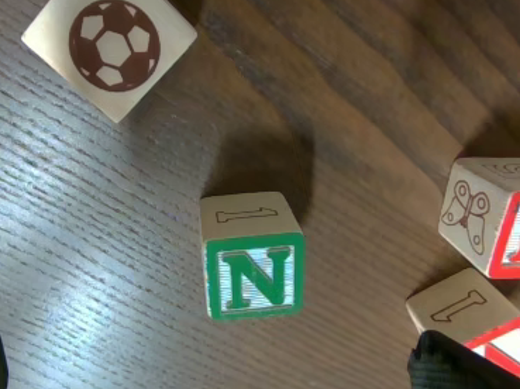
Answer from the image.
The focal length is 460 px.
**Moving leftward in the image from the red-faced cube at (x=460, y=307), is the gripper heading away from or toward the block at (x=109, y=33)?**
toward

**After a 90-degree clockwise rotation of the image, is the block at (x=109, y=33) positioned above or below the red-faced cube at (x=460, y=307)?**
above

